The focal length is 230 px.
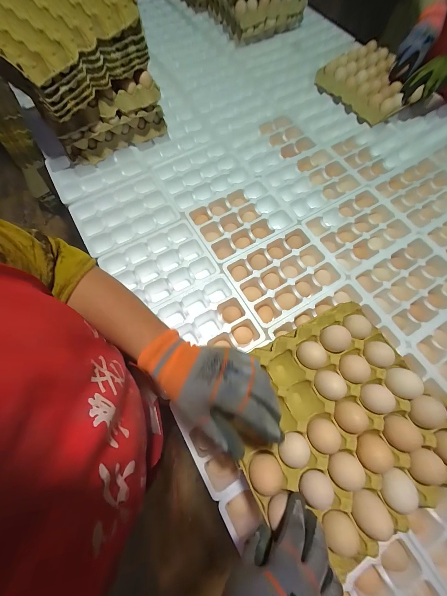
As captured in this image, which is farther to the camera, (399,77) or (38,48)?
(399,77)

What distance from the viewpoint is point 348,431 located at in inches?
12.79

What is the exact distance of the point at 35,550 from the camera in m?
0.148

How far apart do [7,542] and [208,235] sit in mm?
571

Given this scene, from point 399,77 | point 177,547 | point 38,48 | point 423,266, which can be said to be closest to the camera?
point 38,48

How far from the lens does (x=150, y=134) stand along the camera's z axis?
672 mm

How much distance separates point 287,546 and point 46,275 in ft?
1.255

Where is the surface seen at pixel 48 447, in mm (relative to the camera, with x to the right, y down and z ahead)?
(-134, 114, 176)

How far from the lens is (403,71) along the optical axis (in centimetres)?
66.7

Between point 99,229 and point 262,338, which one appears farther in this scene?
point 99,229

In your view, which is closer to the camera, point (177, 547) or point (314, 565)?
point (314, 565)

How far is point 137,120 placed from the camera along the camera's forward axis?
0.609m

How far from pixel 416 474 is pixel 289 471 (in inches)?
6.56

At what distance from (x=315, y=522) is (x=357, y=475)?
8.4cm

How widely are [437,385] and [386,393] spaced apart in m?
0.226

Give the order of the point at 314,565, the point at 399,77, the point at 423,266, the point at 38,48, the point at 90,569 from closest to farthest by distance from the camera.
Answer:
the point at 90,569, the point at 314,565, the point at 38,48, the point at 423,266, the point at 399,77

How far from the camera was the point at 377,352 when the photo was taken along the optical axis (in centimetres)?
35.4

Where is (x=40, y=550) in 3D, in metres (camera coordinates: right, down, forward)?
(-0.119, 0.165, 0.150)

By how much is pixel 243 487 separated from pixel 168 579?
3.431 feet

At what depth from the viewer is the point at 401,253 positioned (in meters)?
0.573

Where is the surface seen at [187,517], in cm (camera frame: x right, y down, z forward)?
(-17.4, 105.9, 110.7)

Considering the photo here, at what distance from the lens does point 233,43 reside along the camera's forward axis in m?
0.796

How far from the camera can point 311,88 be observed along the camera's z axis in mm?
753
